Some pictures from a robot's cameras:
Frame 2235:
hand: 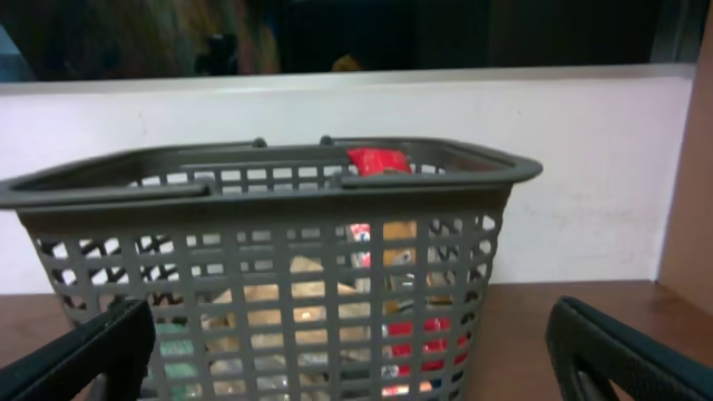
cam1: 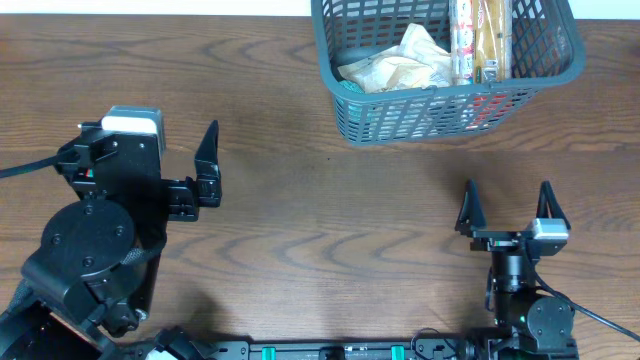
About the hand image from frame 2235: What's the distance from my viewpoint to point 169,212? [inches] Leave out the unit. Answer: 9.3
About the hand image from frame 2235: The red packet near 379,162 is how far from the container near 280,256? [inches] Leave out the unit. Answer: 9.7
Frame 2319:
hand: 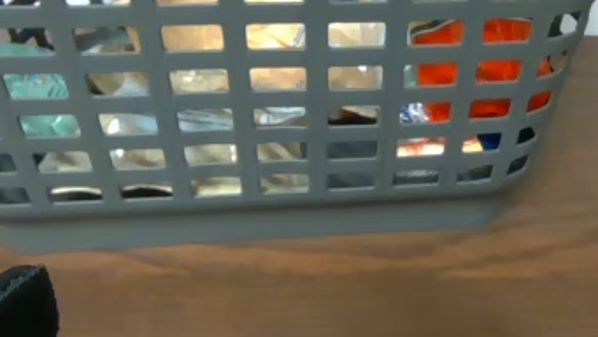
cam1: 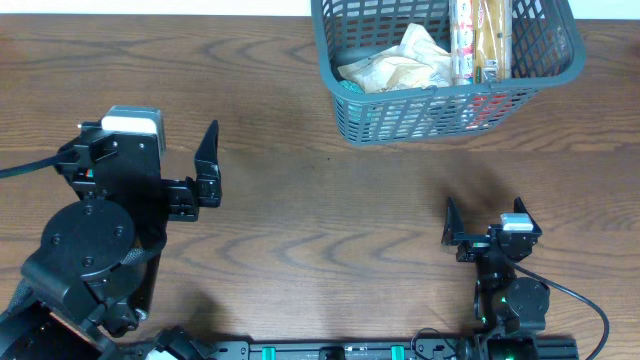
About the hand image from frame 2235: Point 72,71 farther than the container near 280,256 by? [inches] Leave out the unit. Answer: 14.0
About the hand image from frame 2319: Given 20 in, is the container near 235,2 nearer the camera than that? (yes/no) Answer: yes
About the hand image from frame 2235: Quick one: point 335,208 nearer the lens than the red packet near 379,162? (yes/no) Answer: yes
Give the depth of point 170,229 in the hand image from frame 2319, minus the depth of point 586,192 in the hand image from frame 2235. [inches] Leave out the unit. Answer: -10.9
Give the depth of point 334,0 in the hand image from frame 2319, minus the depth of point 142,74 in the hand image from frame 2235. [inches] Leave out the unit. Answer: -15.0
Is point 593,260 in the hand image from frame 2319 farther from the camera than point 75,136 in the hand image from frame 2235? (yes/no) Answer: no
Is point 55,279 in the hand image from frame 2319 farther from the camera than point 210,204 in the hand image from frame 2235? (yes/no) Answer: yes
